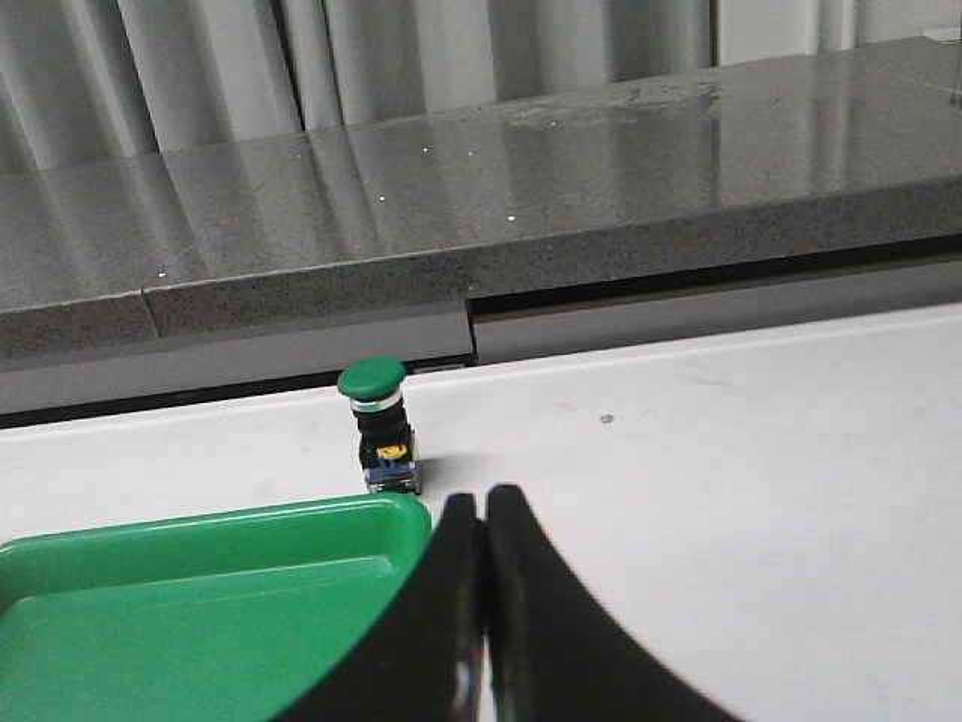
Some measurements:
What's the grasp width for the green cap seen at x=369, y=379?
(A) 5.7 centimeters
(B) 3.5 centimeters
B
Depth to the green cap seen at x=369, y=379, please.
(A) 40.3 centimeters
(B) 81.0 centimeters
A
